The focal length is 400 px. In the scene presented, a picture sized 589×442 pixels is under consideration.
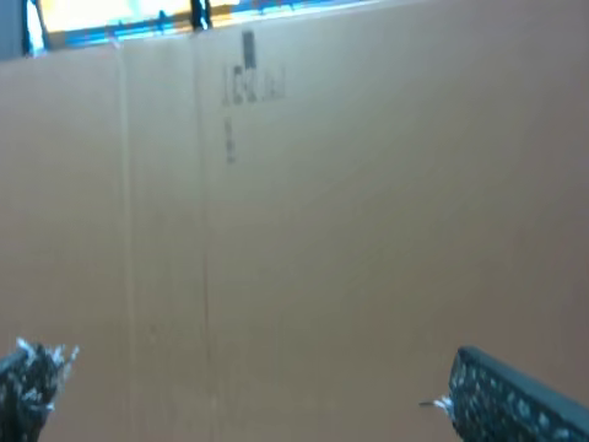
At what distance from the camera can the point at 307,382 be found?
65.3cm

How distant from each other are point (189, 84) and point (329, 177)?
11.72 inches

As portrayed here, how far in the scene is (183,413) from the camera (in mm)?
659

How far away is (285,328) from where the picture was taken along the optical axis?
26.05 inches

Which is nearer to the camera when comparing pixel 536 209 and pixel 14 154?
pixel 536 209

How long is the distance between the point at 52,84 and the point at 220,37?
329 mm

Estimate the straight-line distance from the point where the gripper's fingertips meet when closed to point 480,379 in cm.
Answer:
4.9

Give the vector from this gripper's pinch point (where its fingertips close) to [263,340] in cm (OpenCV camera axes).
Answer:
(-4.4, 16.5, 56.7)

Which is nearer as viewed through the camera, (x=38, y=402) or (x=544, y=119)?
(x=38, y=402)

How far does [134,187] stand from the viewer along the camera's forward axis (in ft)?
2.248

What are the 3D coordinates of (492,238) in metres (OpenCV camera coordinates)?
(0.308, 0.028, 0.652)

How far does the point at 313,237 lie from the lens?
66.8cm

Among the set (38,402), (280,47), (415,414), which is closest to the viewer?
(38,402)

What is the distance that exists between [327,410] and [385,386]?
4.02 inches

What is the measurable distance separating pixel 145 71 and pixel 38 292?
447 mm

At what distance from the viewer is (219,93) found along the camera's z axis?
687mm

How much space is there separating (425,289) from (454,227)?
0.355 feet

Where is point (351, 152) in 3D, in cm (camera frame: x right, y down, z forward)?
(9.2, -11.3, 67.1)

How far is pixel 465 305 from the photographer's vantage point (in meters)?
0.650

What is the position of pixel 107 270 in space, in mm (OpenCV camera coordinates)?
(-334, 89, 680)

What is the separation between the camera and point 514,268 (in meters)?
0.648

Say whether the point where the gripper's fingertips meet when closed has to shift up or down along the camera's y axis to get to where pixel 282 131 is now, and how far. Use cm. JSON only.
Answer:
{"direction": "up", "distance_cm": 18.6}

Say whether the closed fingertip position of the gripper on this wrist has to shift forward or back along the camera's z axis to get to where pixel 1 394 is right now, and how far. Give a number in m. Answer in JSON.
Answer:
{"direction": "back", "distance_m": 0.026}

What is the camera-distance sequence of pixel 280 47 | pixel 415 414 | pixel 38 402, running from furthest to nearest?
1. pixel 280 47
2. pixel 415 414
3. pixel 38 402

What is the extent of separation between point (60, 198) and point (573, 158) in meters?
0.858

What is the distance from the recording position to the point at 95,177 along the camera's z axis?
688 millimetres

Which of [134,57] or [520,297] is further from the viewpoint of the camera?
[134,57]
